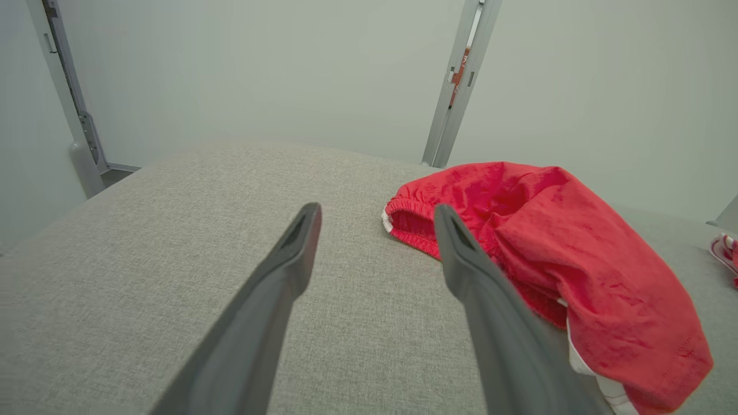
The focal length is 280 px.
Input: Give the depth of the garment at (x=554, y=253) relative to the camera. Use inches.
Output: That's 8.4 in.
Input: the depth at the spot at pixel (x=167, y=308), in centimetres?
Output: 20.0 cm from the camera.
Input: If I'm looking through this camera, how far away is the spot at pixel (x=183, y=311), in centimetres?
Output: Around 20.0 cm.
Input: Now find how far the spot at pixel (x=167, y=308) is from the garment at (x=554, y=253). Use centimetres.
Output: The distance is about 29.3 cm.
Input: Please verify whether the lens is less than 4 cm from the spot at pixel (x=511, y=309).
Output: No
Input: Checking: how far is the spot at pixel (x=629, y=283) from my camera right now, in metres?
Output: 0.190 m, roughly.
